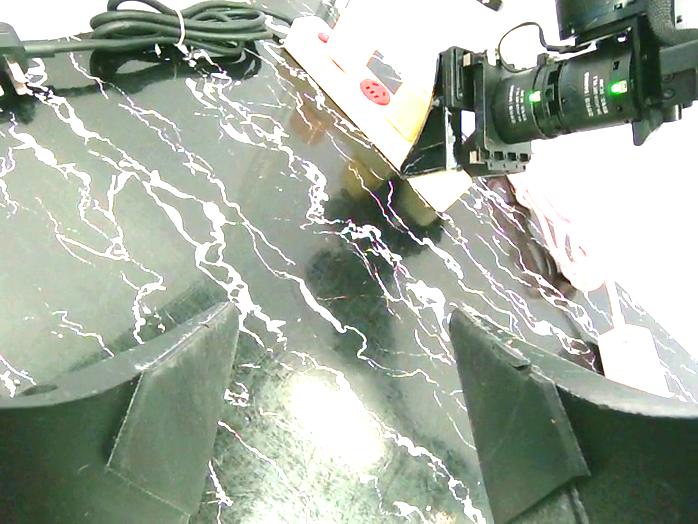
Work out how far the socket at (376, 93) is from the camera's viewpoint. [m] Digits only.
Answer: 0.438
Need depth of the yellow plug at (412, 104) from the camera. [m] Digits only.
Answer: 0.402
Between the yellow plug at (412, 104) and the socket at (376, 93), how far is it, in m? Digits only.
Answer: 0.054
